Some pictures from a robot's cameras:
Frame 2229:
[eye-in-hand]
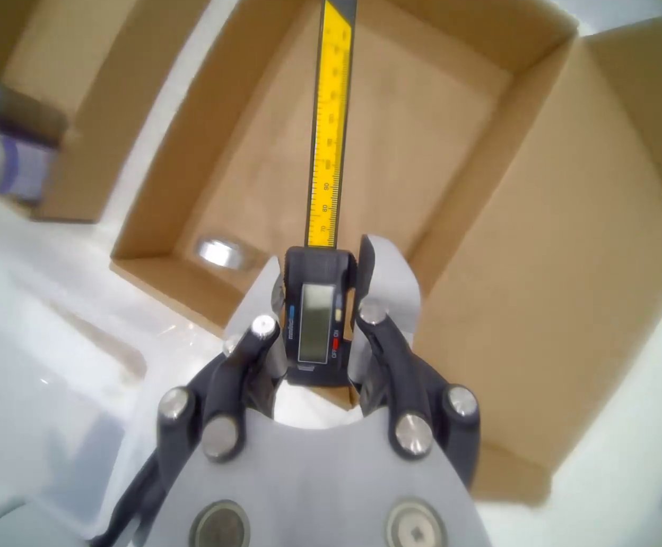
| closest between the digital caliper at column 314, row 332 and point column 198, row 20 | the digital caliper at column 314, row 332 |
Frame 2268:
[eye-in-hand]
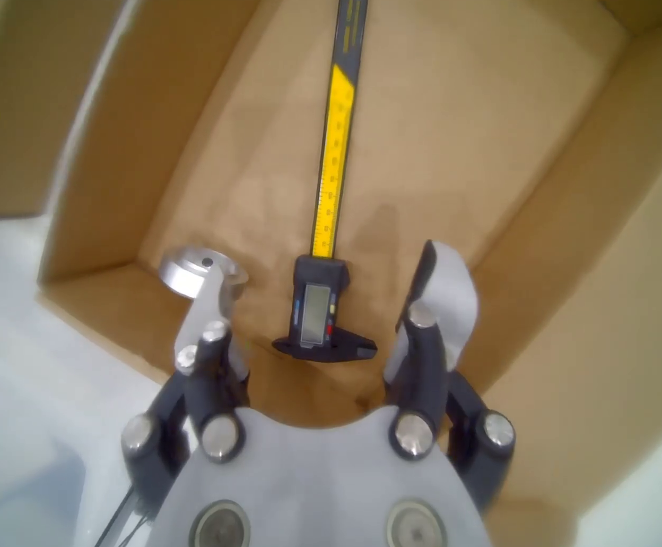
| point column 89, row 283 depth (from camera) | 137 mm |
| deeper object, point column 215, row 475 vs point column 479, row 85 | point column 479, row 85 |
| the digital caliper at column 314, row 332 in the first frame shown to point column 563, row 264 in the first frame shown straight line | 211 mm |
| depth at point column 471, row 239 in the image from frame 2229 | 170 mm |
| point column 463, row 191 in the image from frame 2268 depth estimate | 158 mm |
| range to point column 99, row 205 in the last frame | 124 mm |
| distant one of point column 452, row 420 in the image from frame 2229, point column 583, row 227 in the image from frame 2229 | point column 583, row 227 in the image from frame 2229 |
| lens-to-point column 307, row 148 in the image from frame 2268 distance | 154 mm |
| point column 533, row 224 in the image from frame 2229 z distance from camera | 179 mm |
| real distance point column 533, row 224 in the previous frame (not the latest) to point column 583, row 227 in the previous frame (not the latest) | 57 mm |
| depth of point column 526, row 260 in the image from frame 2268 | 135 mm |
